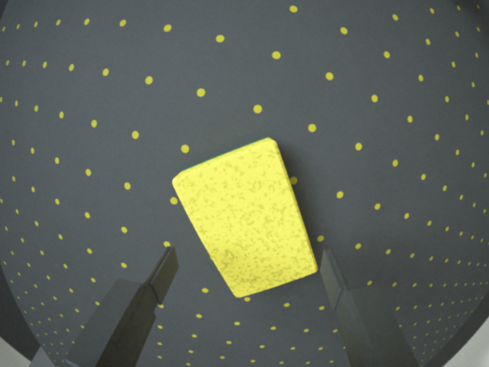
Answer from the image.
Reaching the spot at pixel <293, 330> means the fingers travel 4.5 cm right, 15.6 cm down and 5.3 cm forward.
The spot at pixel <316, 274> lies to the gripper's right.
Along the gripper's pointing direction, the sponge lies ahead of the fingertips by 2.8 cm.
